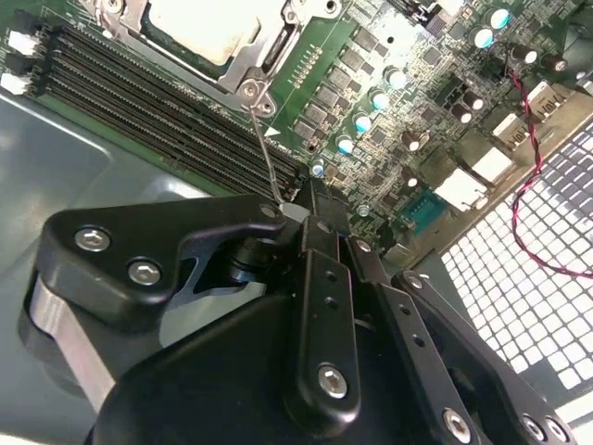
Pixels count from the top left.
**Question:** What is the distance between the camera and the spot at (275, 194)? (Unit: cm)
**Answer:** 20.9 centimetres

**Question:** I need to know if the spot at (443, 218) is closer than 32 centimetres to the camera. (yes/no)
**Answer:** yes

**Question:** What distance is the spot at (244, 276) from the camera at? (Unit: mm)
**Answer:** 108 millimetres

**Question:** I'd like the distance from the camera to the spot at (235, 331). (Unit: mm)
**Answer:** 72 millimetres

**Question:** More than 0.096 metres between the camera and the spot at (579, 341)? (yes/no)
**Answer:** yes

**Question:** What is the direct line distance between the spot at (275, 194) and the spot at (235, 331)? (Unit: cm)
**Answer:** 14.1 centimetres

